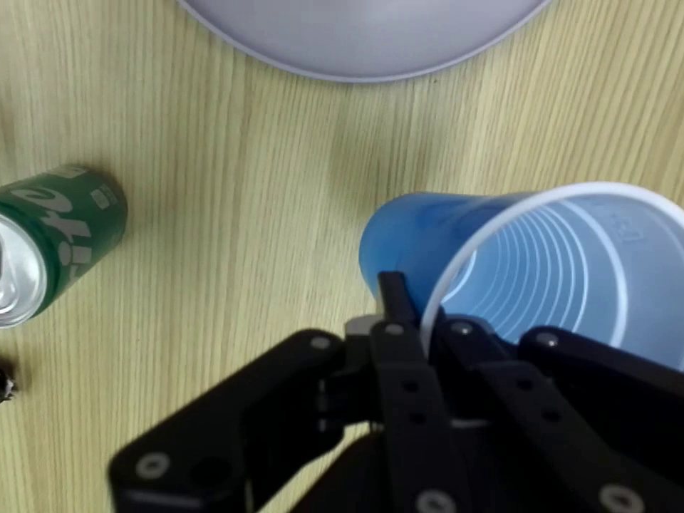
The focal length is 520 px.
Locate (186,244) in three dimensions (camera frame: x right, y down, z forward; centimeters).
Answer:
(-9.6, -0.8, 31.5)

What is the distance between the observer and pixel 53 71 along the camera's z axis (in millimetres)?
278

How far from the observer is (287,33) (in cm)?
27.5

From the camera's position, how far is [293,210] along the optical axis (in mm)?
312

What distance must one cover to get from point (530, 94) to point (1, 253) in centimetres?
27.6

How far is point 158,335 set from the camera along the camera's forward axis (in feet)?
1.093

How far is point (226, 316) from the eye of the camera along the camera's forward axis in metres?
0.332

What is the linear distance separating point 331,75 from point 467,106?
0.080 metres

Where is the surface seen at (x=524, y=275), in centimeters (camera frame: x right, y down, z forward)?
(7.3, 0.8, 21.8)

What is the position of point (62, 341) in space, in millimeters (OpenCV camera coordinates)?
(-183, 56, 329)

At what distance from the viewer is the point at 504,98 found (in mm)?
299

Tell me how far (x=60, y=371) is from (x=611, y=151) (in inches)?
14.55

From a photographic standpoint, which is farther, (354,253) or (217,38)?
(354,253)

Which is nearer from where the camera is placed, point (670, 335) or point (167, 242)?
point (670, 335)

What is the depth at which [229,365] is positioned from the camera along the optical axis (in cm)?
34.4

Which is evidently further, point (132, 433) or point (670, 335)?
point (132, 433)

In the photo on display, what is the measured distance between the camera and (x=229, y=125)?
29.4cm

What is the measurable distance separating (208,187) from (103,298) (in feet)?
0.329

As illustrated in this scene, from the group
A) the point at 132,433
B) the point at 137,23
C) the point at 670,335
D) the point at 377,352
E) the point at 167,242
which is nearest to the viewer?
the point at 377,352

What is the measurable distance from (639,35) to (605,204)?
0.622ft

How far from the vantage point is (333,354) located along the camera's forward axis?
0.117m

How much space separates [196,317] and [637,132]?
0.933 feet

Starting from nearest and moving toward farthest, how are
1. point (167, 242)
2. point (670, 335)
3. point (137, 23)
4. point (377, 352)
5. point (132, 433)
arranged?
point (377, 352) → point (670, 335) → point (137, 23) → point (167, 242) → point (132, 433)
